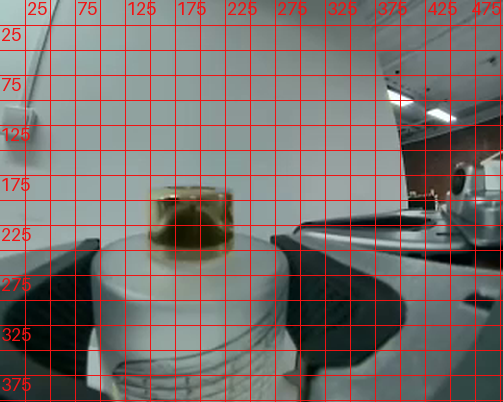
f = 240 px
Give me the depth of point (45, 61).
approx. 48.8 cm
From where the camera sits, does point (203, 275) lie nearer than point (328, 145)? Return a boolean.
true
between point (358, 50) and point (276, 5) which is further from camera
point (358, 50)
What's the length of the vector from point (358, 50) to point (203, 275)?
approx. 186.6 cm
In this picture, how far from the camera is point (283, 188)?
approx. 98.1 cm
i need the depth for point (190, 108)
approx. 76.4 cm
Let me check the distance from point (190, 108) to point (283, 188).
approx. 47.4 cm
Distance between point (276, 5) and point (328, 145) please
approx. 79.1 cm
